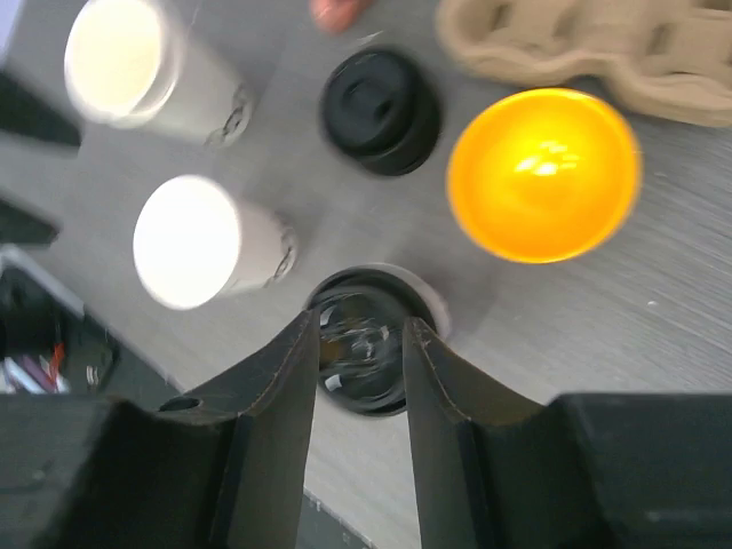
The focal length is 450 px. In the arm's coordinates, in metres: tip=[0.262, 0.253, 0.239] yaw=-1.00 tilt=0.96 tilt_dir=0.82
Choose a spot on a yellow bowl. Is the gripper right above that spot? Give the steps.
Yellow bowl: pixel (544, 168)
Where the gripper would land: (453, 308)
Gap right in the image ~ 0.068 m
Gap up in the image ~ 0.100 m
Image right, in the arm's axes = (cos(yaw), sin(yaw)) = (cos(-1.00), sin(-1.00)) = (0.540, -0.841)
Image up, in the arm's axes = (-sin(yaw), cos(yaw)) = (0.841, 0.540)
Move = gap right * image right + gap up * image up = 0.068 * (0.540, -0.841) + 0.100 * (0.841, 0.540) = (0.121, -0.003) m
Target = tip + move = (0.262, 0.253) + (0.121, -0.003) = (0.383, 0.250) m
Distance to move = sqrt(0.121**2 + (-0.003)**2) = 0.121 m
Lined up (within 0.02 m)? 0.121 >= 0.02, so no
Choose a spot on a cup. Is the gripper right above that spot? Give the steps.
Cup: pixel (138, 71)
Where the gripper would land: (453, 308)
Gap right in the image ~ -0.195 m
Gap up in the image ~ 0.162 m
Image right, in the arm's axes = (cos(yaw), sin(yaw)) = (cos(-1.00), sin(-1.00)) = (0.540, -0.841)
Image up, in the arm's axes = (-sin(yaw), cos(yaw)) = (0.841, 0.540)
Move = gap right * image right + gap up * image up = -0.195 * (0.540, -0.841) + 0.162 * (0.841, 0.540) = (0.031, 0.251) m
Target = tip + move = (0.262, 0.253) + (0.031, 0.251) = (0.293, 0.504) m
Distance to move = sqrt(0.031**2 + 0.251**2) = 0.253 m
Lined up (within 0.02 m)? 0.253 >= 0.02, so no
